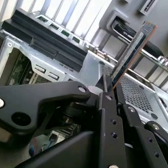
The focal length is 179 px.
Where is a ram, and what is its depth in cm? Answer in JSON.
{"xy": [131, 55], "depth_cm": 13.9}
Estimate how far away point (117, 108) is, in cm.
12.6
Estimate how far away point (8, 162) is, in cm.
6.3
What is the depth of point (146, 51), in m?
0.27
